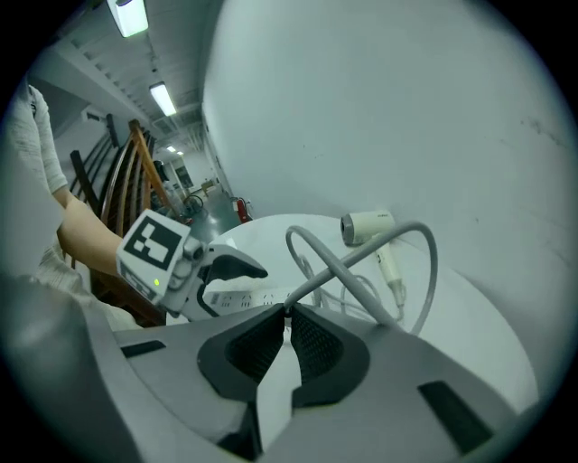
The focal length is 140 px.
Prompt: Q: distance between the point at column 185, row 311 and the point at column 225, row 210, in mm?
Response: 2801 mm

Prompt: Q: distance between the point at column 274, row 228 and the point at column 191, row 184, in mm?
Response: 4441 mm

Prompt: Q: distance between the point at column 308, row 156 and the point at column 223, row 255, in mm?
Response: 418 mm

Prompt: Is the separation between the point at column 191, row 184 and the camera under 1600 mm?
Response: No

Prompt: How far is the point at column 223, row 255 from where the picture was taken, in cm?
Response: 20.6 cm

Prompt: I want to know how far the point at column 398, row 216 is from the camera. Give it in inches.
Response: 10.6 in

